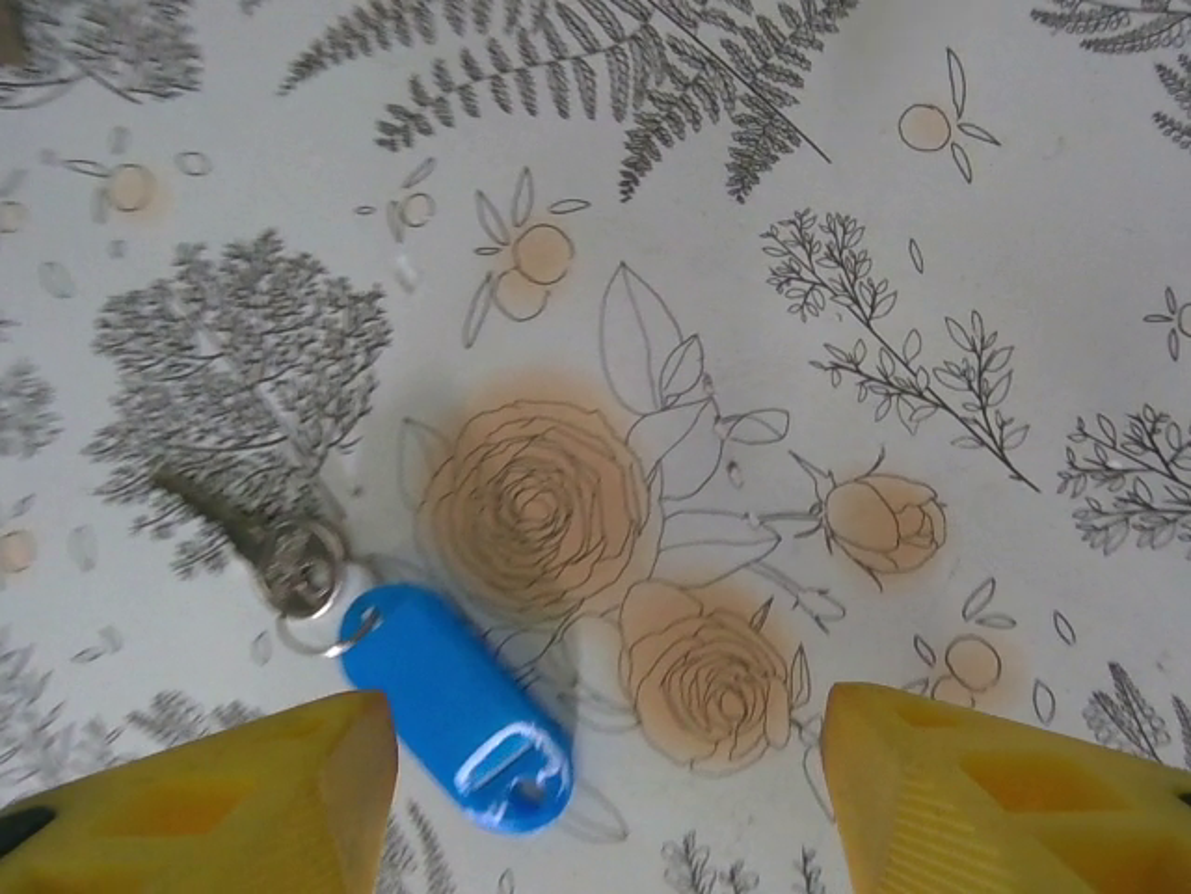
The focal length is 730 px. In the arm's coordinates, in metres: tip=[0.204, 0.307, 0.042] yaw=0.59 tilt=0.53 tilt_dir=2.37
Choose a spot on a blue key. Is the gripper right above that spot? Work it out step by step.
Blue key: pixel (490, 745)
Where the gripper would land: (629, 673)
Gap right in the image ≈ -0.022 m
Gap up in the image ≈ -0.010 m
Image right, in the arm's axes = (cos(yaw), sin(yaw)) = (cos(0.59), sin(0.59)) = (0.831, 0.556)
Image up, in the arm's axes = (-sin(yaw), cos(yaw)) = (-0.556, 0.831)
Move = gap right · image right + gap up · image up = -0.022 · (0.831, 0.556) + (-0.010) · (-0.556, 0.831) = (-0.013, -0.021) m
Target = tip + move = (0.204, 0.307) + (-0.013, -0.021) = (0.191, 0.286) m
Distance to move = √((-0.013)² + (-0.021)²) = 0.025 m
Lined up (within 0.02 m)? 0.025 ≥ 0.02, so no
